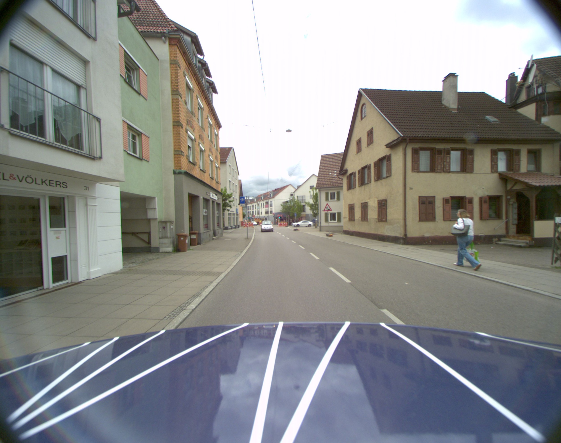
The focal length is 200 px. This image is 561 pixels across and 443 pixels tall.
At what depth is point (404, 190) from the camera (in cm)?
1076

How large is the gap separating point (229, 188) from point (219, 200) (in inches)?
630

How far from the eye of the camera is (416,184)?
427 inches

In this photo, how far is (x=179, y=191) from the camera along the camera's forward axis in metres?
10.1

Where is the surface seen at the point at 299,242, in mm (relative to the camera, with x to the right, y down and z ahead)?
(1283, 1371, 14499)

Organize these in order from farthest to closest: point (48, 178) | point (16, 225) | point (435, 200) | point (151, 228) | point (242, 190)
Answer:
point (242, 190), point (435, 200), point (151, 228), point (16, 225), point (48, 178)

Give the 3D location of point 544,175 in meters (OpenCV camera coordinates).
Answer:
(14.81, -2.74, 11.11)

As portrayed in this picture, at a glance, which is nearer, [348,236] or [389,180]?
[389,180]

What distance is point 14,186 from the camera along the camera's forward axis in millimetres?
3859

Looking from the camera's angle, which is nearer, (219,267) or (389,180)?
(219,267)

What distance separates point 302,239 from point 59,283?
1397cm

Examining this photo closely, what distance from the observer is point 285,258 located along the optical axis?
8.73 meters

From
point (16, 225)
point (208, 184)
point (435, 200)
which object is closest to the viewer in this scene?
point (16, 225)

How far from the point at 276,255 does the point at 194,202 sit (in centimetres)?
688

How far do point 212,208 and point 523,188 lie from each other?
19.4 m

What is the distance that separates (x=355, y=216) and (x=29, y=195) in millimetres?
16771

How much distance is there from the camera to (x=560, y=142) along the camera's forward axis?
1121cm

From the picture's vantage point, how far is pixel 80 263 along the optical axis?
201 inches

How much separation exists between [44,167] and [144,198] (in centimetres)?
519

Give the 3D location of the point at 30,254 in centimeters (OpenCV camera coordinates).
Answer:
(-706, 86, 553)

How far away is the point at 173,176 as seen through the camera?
9.94 meters

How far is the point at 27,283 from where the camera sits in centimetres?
540

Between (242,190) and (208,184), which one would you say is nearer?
(208,184)
